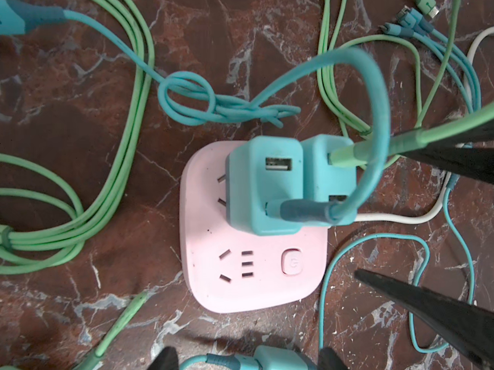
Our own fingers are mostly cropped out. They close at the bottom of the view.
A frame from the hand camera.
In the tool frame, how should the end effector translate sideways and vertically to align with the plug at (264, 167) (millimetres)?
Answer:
Right: 8 mm, up: 56 mm.
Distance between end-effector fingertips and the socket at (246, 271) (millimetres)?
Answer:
66 mm.
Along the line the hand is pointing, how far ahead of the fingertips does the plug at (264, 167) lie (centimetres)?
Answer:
4.4 cm.
